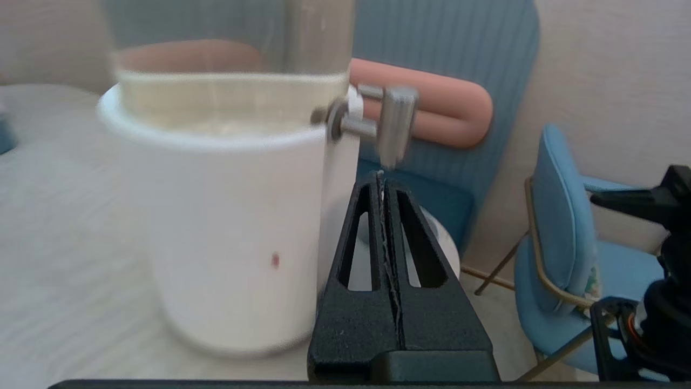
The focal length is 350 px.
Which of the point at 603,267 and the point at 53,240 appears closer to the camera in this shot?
the point at 53,240

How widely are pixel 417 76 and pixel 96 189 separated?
93.7cm

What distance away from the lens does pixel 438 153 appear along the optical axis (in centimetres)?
127.6

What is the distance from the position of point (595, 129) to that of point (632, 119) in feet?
0.292

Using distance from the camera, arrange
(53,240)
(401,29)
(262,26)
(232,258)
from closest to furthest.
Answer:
1. (262,26)
2. (232,258)
3. (53,240)
4. (401,29)

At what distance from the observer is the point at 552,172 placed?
76.7cm

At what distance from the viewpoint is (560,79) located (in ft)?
3.372

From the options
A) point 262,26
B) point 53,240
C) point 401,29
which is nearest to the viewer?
point 262,26

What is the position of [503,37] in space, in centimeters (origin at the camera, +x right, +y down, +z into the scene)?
(45.0, -46.8, 101.7)

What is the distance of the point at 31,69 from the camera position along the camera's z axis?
102.1 centimetres

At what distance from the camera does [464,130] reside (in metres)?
1.162

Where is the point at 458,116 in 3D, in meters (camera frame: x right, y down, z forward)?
(0.360, -0.269, 1.151)

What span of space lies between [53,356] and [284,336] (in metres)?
0.240

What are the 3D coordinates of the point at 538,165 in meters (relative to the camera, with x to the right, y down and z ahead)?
(0.504, -0.092, 0.935)

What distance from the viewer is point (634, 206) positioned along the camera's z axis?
382 mm

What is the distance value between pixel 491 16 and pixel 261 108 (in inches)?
39.39

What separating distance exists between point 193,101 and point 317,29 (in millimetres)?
98

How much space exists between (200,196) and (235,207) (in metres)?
0.026

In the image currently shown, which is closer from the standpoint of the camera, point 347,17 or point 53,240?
point 347,17

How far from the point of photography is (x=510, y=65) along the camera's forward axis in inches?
41.16

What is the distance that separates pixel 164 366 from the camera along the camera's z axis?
0.361 meters

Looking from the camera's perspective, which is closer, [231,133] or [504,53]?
[231,133]

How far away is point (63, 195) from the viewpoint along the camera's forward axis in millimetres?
598
